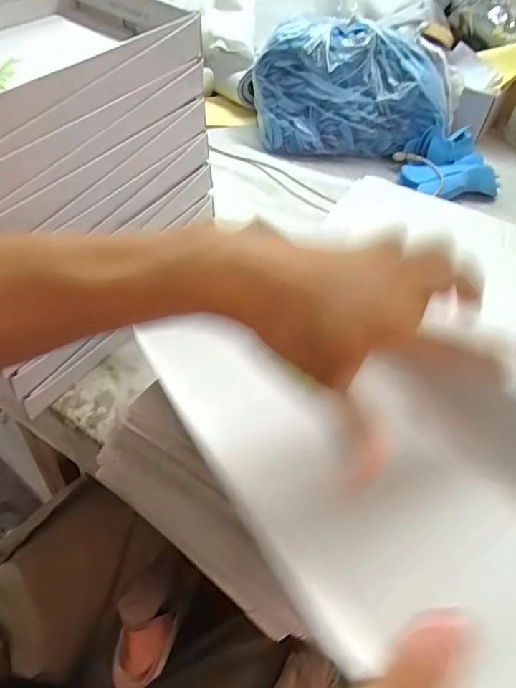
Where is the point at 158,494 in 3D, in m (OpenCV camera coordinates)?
(-0.073, 0.110, 0.353)

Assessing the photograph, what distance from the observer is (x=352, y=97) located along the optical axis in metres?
0.813

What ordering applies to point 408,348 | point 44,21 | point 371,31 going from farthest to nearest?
1. point 371,31
2. point 44,21
3. point 408,348

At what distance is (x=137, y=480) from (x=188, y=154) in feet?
1.058

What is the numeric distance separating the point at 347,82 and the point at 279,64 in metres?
0.119

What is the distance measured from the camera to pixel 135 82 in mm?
383

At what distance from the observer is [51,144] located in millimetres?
339

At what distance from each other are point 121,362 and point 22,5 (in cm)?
33.1

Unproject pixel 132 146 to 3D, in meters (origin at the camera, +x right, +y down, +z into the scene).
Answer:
(-0.107, -0.169, 0.412)

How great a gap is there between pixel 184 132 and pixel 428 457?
1.226ft

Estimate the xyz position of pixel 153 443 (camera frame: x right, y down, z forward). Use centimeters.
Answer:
(-7.4, 7.1, 34.0)

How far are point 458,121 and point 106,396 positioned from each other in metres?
0.827

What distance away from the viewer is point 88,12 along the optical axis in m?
0.447

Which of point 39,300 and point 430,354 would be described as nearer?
point 39,300

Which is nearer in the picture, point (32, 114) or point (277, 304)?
point (277, 304)

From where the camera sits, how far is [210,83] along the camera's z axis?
94.9 centimetres

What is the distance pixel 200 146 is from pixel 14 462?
810 mm

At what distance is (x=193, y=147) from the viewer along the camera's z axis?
492 mm

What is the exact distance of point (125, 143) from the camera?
401mm

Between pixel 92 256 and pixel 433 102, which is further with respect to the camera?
pixel 433 102

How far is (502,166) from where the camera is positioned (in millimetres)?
870

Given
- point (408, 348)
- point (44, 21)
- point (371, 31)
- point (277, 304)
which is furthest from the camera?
point (371, 31)

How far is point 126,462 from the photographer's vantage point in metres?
0.357
